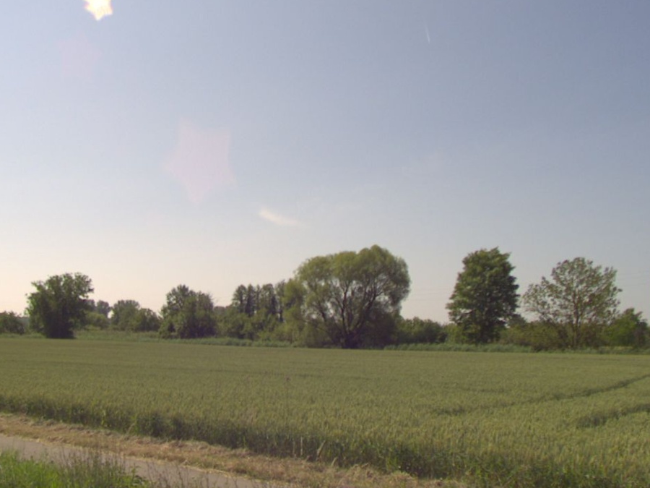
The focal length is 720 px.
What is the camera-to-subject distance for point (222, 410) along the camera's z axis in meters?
11.6

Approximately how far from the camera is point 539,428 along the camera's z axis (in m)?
11.5

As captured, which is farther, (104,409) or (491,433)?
(104,409)

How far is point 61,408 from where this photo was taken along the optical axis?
13.1 meters

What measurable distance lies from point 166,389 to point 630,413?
10694 mm

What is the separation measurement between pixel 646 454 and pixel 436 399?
9025 millimetres

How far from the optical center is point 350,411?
1295cm

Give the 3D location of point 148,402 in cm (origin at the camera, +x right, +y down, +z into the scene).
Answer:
(-343, 298, 1351)

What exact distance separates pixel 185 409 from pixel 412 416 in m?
3.92

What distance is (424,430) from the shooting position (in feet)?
38.6

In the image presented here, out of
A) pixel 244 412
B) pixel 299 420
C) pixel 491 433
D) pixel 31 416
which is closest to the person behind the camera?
pixel 491 433

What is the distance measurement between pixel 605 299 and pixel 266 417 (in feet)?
267

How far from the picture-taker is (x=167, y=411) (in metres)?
12.4

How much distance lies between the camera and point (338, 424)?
428 inches

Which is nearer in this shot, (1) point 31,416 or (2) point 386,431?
(2) point 386,431

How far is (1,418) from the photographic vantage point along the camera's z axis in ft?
43.1

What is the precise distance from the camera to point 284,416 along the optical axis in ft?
38.1

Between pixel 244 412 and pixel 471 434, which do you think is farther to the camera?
pixel 244 412

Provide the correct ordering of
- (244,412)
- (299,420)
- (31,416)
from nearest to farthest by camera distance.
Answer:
(299,420)
(244,412)
(31,416)

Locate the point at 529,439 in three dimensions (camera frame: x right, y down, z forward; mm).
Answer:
(2676, 2556, 10108)

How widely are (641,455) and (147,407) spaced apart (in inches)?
313

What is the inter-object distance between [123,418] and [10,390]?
208 inches

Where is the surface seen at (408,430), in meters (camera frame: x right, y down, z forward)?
(1.12, 2.51, 10.16)
